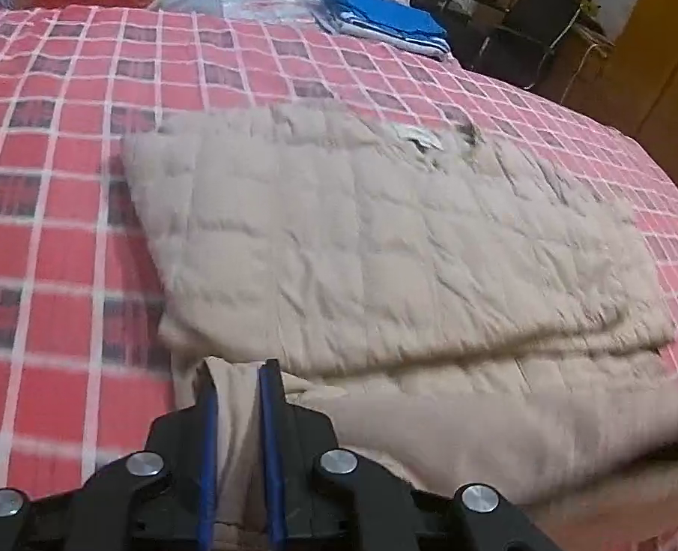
Next: the beige quilted coat seen at 396,263 or pixel 511,63, which is closer to the camera?
=> The beige quilted coat seen at 396,263.
Next: pixel 544,15 or pixel 454,4, which is closer to the camera?
=> Pixel 544,15.
Next: pixel 527,187 or pixel 428,535, which is closer to the camera?
=> Pixel 428,535.
Next: pixel 141,185 or pixel 321,525, which is closer to the camera?
=> Pixel 321,525.
Using depth, how far is pixel 544,15 from the beige quilted coat seen at 396,263?
=> ~2.338 m.
Distance between pixel 527,187 and pixel 511,63 please
=> ~1.946 m.
